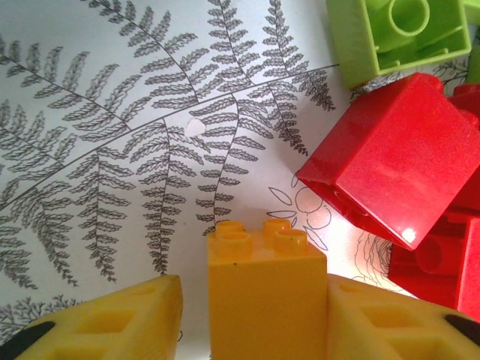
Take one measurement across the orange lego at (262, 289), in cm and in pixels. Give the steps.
Physical size ≈ 3.1 cm
Edge pixels: (208, 289), (326, 289)
Size in pixels = 326 − 208 = 118 px
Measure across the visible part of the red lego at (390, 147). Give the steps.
Physical size ≈ 4.2 cm
Edge pixels: (346, 112), (454, 197)
Size in pixels = √((454 − 346)² + (197 − 112)²) = 137 px
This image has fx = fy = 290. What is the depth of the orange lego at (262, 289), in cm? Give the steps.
Distance from the camera = focal length × physical size / size in pixels = 290 × 3.1 / 118 = 7.6 cm
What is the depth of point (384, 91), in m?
0.088
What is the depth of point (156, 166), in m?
0.100
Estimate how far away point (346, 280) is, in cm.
8.3
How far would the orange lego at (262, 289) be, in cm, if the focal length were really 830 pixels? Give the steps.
Distance from the camera = focal length × physical size / size in pixels = 830 × 3.1 / 118 = 21.8 cm
